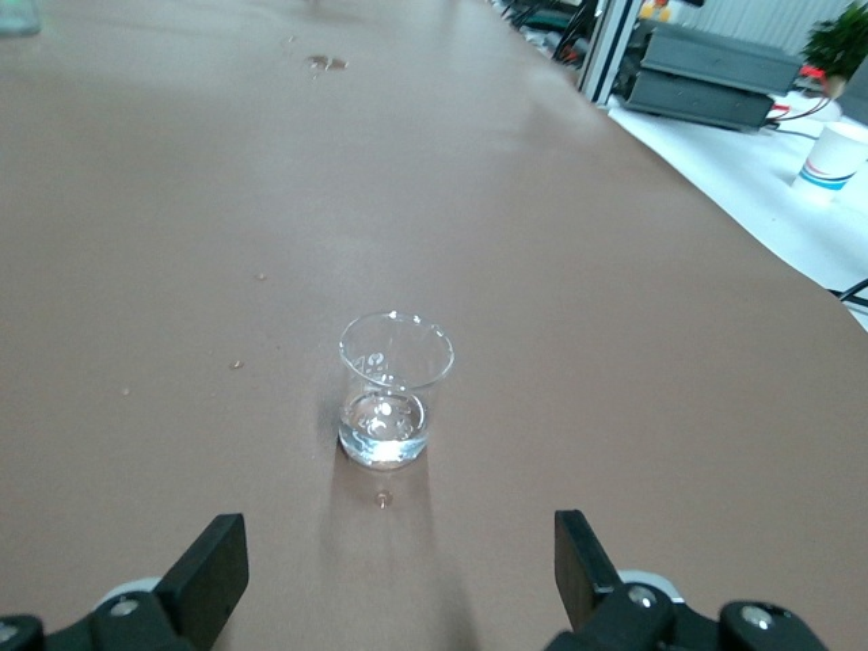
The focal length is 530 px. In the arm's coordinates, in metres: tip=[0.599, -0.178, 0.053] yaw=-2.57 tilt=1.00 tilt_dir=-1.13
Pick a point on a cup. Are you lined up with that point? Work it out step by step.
Cup: at (389, 406)
Where the gripper would land if lowered straight down: (380, 600)
Offset right in the image ~ -0.001 m
Offset up in the image ~ 0.090 m
Image right, in the arm's axes = (cos(yaw), sin(yaw)) = (cos(-2.57), sin(-2.57)) = (-0.841, -0.541)
Image up, in the arm's axes = (-sin(yaw), cos(yaw)) = (0.541, -0.841)
Move = offset right * image right + offset up * image up = -0.001 * (-0.841, -0.541) + 0.090 * (0.541, -0.841) = (0.050, -0.075) m
Target = tip + move = (0.599, -0.178) + (0.050, -0.075) = (0.649, -0.253) m
Length of the move = sqrt(0.050**2 + (-0.075)**2) = 0.090 m
Lined up (within 0.02 m)? 0.090 >= 0.02, so no
